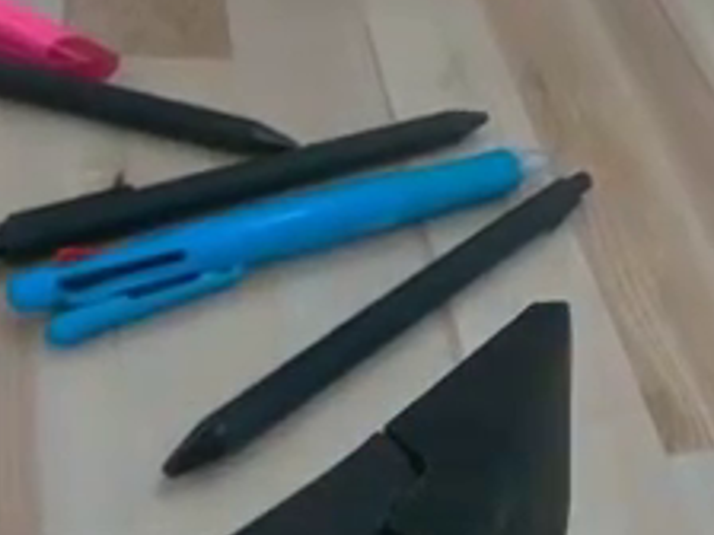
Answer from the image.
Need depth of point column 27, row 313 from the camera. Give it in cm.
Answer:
Approximately 25.3 centimetres
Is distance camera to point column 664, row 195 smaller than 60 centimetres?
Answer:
Yes
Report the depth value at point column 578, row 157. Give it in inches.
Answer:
Approximately 12.5 inches
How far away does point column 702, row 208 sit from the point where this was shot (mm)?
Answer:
Approximately 313 millimetres
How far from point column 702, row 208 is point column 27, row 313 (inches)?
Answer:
Approximately 7.5 inches
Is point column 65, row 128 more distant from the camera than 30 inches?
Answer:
No
